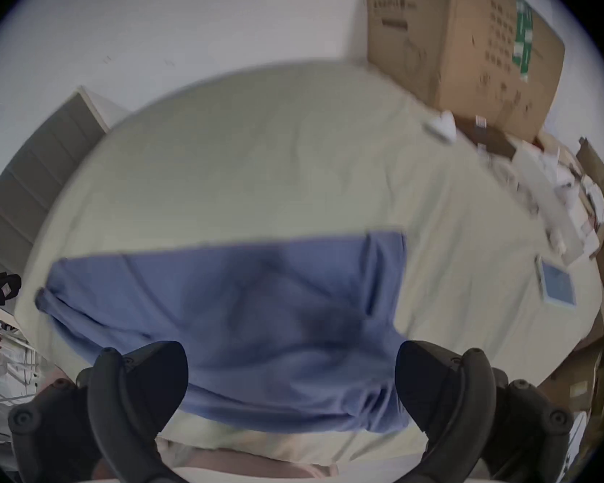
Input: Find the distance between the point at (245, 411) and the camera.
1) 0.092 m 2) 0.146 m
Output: 2
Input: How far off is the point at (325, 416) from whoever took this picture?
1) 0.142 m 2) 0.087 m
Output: 1
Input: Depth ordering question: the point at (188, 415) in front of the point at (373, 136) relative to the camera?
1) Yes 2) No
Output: 1
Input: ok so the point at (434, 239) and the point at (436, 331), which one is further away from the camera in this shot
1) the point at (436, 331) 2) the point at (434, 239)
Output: 2
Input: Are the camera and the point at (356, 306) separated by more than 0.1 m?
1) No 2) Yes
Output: 2
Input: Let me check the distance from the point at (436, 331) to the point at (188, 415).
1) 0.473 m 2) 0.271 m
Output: 2
